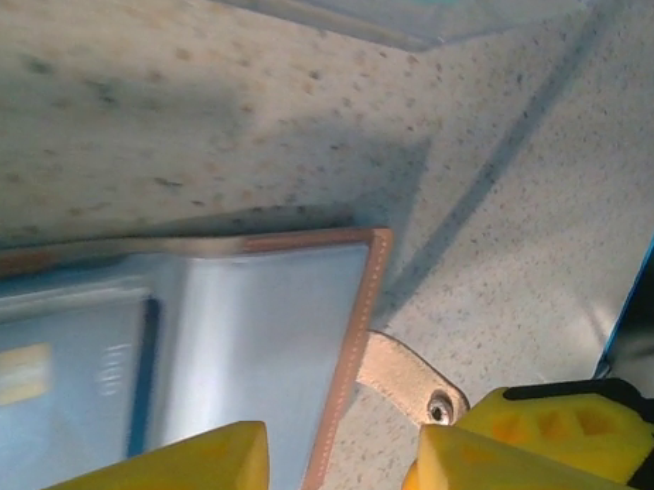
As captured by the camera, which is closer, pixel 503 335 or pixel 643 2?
pixel 643 2

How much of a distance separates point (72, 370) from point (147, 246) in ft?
0.097

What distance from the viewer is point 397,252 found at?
0.195m

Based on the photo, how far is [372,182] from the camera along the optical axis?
0.551 ft

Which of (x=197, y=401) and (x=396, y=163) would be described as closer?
(x=197, y=401)

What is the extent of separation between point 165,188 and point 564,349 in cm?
40.9

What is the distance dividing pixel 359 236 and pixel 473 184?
3.07 inches

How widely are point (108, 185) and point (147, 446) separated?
5.9 centimetres

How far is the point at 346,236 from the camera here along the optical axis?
0.156 m

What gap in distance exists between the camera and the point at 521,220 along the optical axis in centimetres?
26.7

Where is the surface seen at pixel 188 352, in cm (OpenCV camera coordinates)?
(-3.1, 2.4, 12.5)

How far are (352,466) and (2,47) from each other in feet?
0.679

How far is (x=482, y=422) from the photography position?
0.491ft

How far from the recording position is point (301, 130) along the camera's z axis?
13.9 centimetres

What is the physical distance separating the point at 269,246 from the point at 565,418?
9.3 centimetres

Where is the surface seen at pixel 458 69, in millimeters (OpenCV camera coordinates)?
(43, -57, 178)

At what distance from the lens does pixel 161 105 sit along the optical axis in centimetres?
10.9

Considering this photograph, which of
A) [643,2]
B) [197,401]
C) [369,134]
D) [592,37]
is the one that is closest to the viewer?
[197,401]

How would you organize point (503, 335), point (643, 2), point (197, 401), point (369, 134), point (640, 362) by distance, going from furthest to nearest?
point (640, 362)
point (503, 335)
point (643, 2)
point (369, 134)
point (197, 401)

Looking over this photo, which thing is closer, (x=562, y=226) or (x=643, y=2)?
(x=643, y=2)

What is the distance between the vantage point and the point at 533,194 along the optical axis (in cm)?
26.4

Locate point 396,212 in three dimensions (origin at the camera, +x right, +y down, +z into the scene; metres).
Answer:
(0.023, -0.011, 0.184)

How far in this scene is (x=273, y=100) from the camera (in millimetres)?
129
